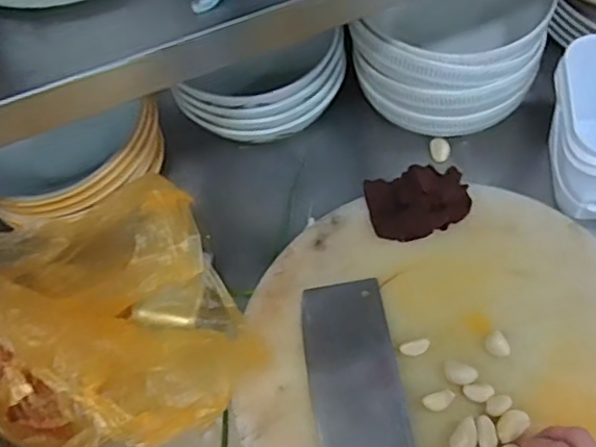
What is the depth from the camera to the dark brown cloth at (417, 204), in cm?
65.1
